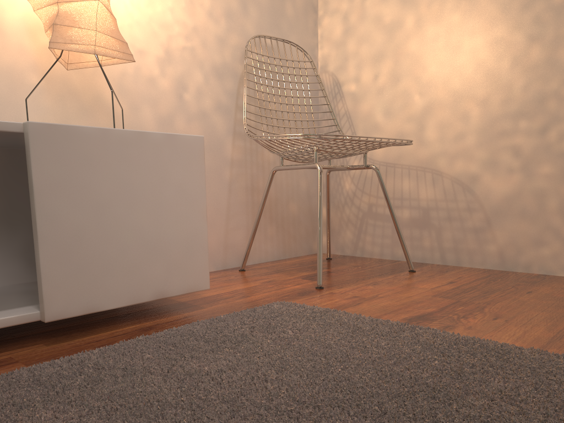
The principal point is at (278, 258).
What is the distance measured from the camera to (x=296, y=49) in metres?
2.09

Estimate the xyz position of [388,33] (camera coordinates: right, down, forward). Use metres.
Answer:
(0.44, -0.91, 1.96)

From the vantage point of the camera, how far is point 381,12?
6.46 ft

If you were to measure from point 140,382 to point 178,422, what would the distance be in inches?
6.1

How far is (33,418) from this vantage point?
624 mm

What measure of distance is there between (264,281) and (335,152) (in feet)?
1.63

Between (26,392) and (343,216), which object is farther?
(343,216)

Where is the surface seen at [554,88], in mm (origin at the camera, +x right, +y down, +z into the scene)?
(899, -553, 1583)

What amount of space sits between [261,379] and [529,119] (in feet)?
4.65

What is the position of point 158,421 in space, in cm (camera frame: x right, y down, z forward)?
(-15, 21, 61)

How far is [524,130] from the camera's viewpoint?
166cm

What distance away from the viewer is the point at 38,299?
1.10m

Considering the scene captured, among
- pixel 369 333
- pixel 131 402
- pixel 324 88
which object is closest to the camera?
pixel 131 402

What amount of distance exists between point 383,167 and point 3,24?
4.64 feet

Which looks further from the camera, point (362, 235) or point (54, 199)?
point (362, 235)

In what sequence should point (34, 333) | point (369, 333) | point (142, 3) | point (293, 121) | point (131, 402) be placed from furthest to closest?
point (293, 121)
point (142, 3)
point (34, 333)
point (369, 333)
point (131, 402)

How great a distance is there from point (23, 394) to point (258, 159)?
4.74ft

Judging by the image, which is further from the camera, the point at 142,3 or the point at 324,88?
the point at 324,88

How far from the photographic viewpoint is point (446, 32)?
1799mm

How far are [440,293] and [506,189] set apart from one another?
583 millimetres

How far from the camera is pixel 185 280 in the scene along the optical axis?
121 cm

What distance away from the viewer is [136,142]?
108 cm

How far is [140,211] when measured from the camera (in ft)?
3.61
